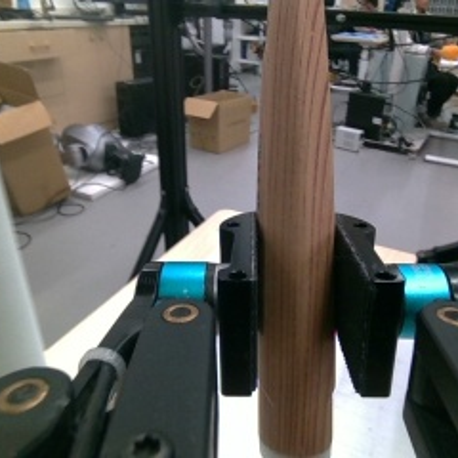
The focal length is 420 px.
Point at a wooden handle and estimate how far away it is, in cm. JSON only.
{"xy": [294, 205], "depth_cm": 9.2}
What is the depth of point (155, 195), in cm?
241.4
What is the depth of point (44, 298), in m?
1.555
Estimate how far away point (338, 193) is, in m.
2.542
